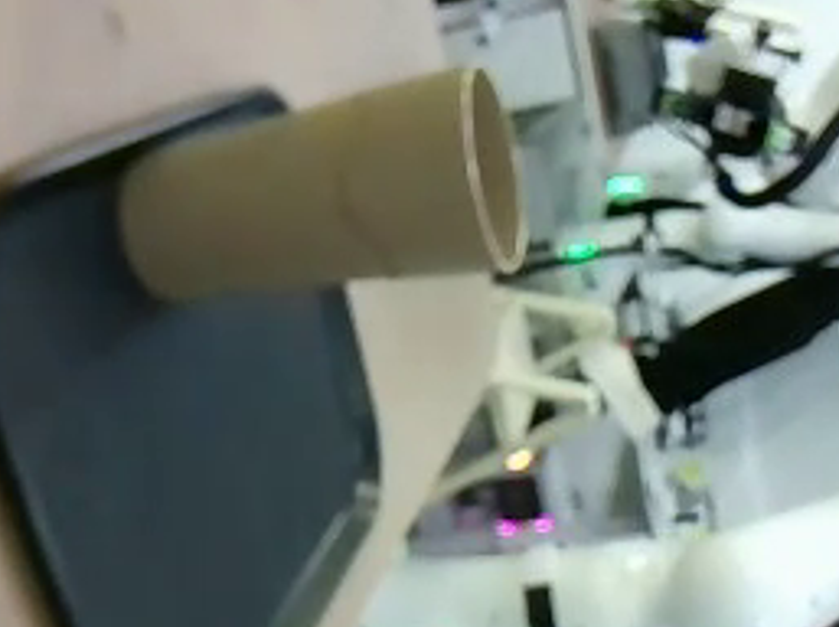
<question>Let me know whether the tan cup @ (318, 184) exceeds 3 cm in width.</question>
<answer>yes</answer>
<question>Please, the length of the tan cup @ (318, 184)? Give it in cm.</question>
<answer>17.3 cm</answer>
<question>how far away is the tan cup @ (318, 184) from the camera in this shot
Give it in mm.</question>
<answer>455 mm</answer>
